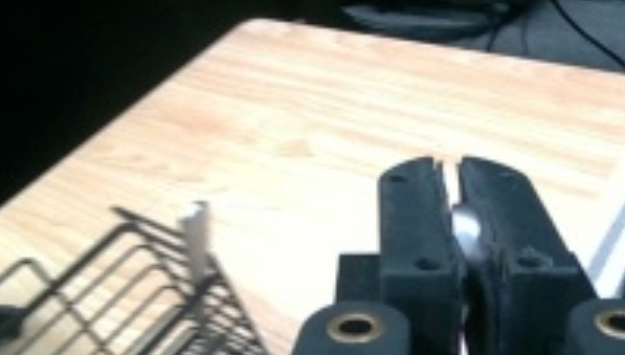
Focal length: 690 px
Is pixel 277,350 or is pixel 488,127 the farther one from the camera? pixel 488,127
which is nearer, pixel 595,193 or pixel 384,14 pixel 595,193
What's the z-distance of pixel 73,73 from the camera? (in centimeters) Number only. 152.0
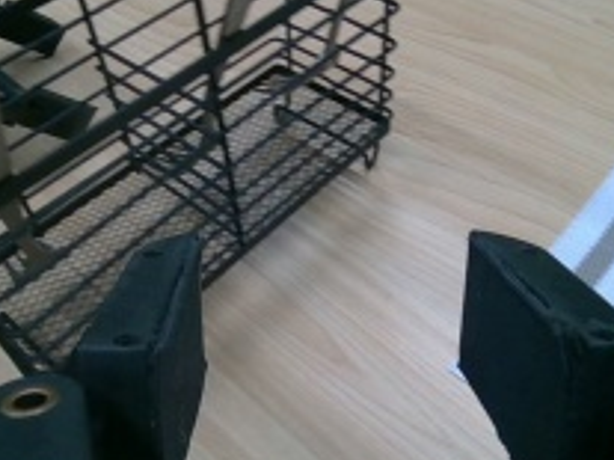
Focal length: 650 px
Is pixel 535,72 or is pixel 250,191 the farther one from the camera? pixel 535,72
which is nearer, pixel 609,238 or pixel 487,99 pixel 609,238
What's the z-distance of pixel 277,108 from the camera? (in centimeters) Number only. 36.0
